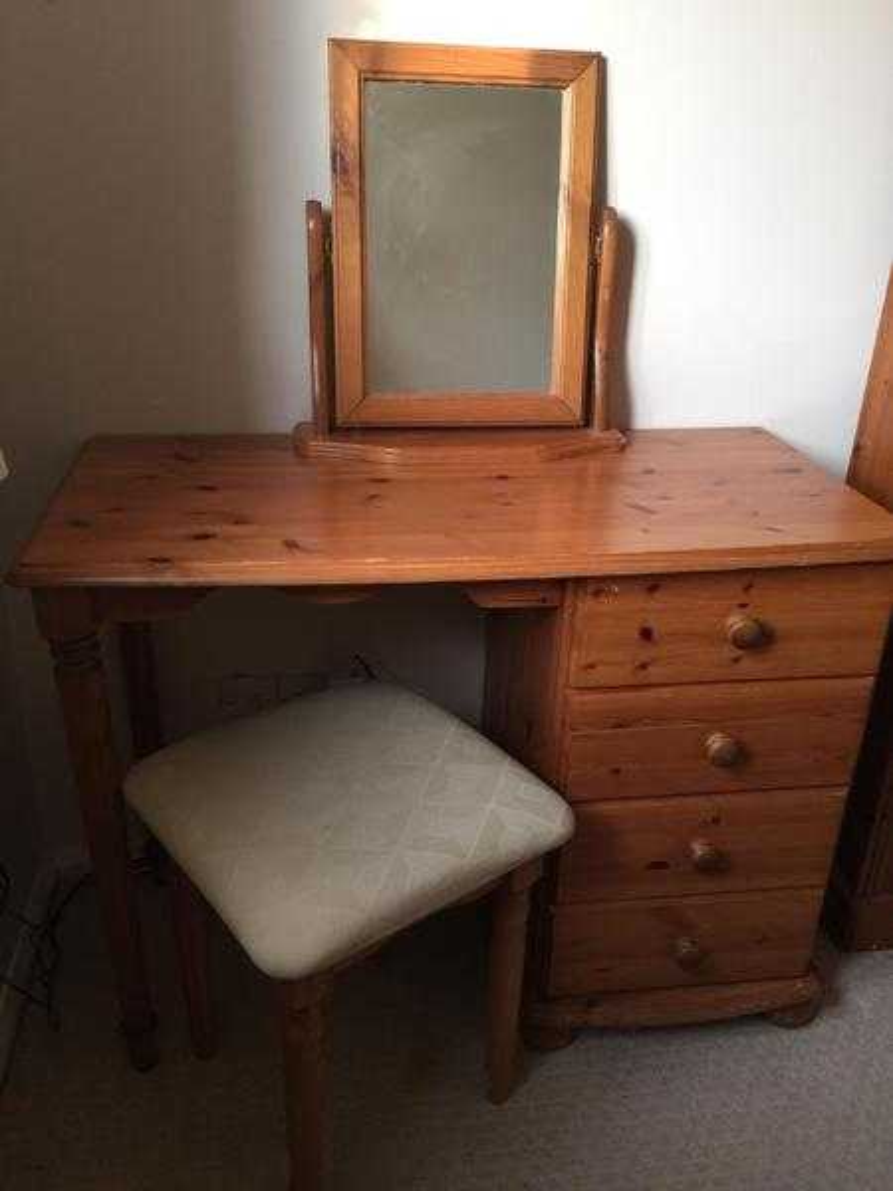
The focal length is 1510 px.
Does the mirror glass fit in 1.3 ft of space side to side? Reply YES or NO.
YES
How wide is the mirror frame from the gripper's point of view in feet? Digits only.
1.1
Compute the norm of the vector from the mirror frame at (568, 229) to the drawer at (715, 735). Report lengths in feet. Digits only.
2.3
